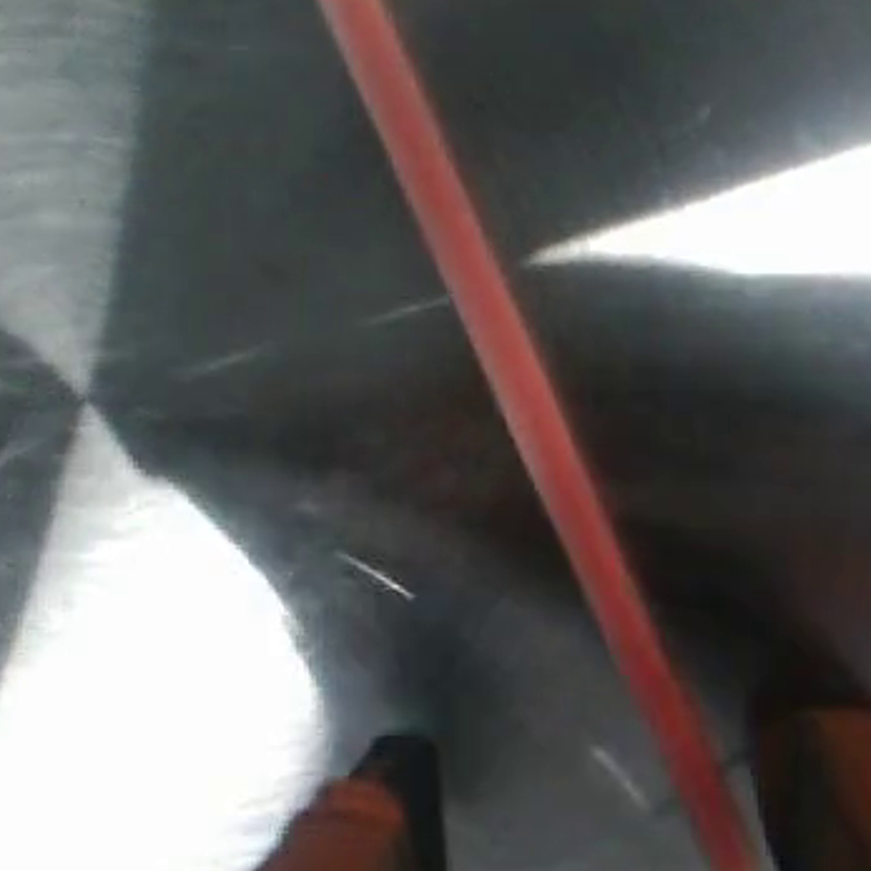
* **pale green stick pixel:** Not found.
